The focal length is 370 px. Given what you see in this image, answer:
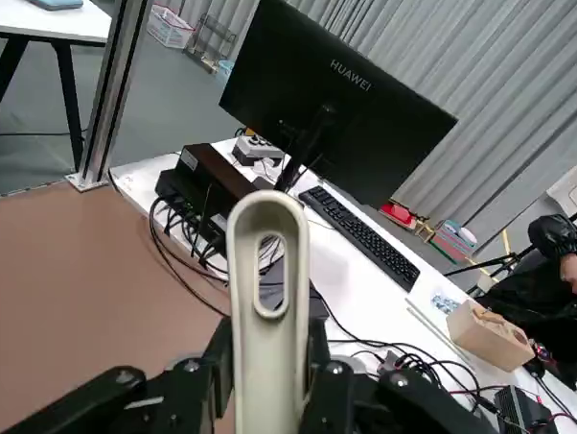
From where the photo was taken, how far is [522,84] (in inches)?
117.78

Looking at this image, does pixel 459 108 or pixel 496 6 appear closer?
pixel 496 6

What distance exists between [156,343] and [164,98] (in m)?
2.778

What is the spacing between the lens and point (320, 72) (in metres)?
0.872

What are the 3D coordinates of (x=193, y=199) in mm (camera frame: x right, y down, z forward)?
(-211, -39, 825)

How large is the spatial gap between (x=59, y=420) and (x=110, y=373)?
0.018 meters

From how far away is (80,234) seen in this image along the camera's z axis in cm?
67.4

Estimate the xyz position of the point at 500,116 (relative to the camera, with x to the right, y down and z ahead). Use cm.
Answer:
(181.9, -85.9, 313.9)

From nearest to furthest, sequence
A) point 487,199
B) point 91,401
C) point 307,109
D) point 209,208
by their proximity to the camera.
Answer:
point 91,401 < point 209,208 < point 307,109 < point 487,199

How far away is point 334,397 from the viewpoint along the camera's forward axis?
91mm

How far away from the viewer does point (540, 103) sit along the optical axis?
3008 millimetres

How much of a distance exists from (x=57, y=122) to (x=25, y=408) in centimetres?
212.0

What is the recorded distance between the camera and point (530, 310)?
1363 millimetres

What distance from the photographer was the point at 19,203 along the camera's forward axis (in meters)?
0.662

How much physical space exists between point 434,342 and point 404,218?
250.6 centimetres

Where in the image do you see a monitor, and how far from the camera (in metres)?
(331, 97), 0.891 metres

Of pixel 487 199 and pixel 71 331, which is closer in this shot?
pixel 71 331

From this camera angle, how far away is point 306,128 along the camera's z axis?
947mm
